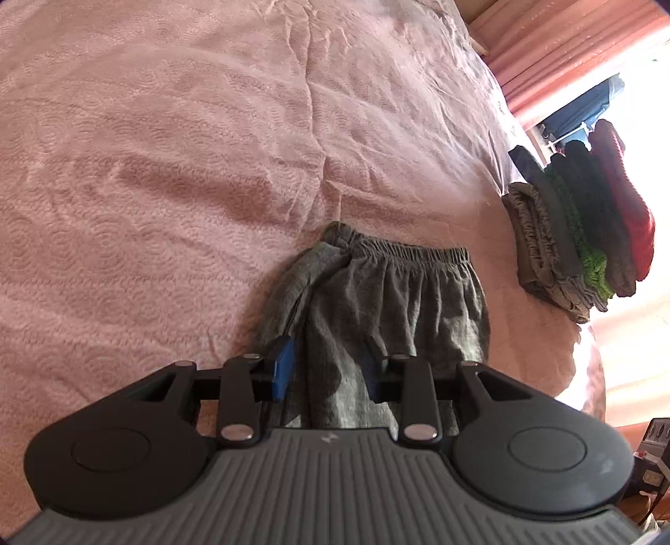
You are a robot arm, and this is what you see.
Compared with the pink bedspread at (147,168), is pixel (372,34) closer to the camera? Reply YES or NO.

NO

Compared with pixel (225,49), is pixel (484,154) closer to the camera? Reply YES or NO.

NO

Compared with pixel (110,233), is pixel (521,143) closer to the camera? Reply YES or NO.

NO

Compared with pixel (454,327), is pixel (498,144) closer to the camera? Reply YES or NO.

NO

